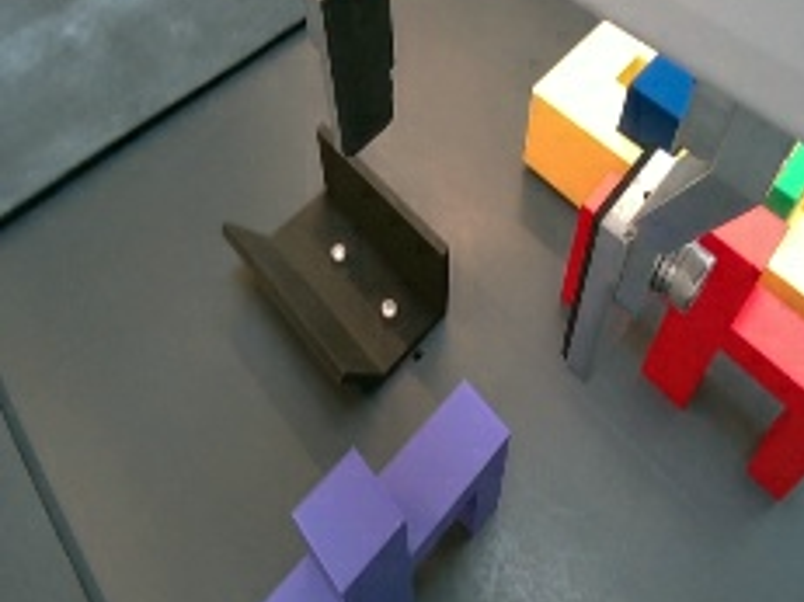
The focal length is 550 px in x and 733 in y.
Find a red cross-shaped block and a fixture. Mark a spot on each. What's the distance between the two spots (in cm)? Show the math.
Red cross-shaped block: pixel (750, 346), depth ≈ 27.4 cm
Fixture: pixel (342, 276), depth ≈ 36.8 cm
Difference in the image plane ≈ 22.5 cm
Depth difference = 36.8 - 27.4 = 9.4 cm
Total distance = √(difference in the image plane² + depth difference²) = √(22.5² + 9.4²) = 24.4 cm
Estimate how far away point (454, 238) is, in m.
0.39
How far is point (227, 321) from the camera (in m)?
0.36
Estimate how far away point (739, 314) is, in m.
0.28
